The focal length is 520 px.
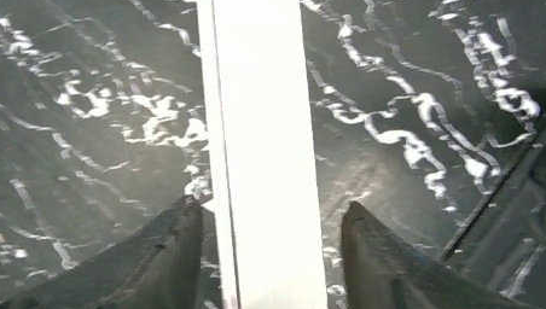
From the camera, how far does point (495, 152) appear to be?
1.601ft

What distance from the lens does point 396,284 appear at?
0.085 metres

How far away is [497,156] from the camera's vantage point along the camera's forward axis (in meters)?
0.488

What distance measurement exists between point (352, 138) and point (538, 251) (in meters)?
0.208

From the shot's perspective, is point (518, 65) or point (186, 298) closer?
point (186, 298)

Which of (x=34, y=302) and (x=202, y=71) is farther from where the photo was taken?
(x=202, y=71)

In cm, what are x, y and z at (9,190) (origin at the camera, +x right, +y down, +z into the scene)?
(-21.6, 2.9, 42.8)

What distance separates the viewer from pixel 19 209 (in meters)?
0.428

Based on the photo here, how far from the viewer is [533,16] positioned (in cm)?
50.2

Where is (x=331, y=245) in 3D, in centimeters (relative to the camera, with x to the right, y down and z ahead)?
(5.2, 8.0, 46.2)

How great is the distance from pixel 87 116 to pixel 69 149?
31 mm

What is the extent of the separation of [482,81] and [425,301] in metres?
0.459

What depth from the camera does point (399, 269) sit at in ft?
0.301

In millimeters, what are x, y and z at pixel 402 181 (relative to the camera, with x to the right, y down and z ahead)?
(118, 25, 474)

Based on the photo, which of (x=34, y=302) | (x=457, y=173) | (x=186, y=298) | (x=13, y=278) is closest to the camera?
(x=34, y=302)

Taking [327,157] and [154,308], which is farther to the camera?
[327,157]

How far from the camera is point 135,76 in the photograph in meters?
0.446

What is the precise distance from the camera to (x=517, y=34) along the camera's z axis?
0.498m

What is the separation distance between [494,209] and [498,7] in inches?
7.62

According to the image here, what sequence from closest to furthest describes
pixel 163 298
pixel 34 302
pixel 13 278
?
pixel 34 302, pixel 163 298, pixel 13 278

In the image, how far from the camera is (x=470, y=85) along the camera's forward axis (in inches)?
19.23

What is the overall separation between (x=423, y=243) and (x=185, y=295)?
15.29 inches

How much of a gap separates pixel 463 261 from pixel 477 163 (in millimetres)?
92
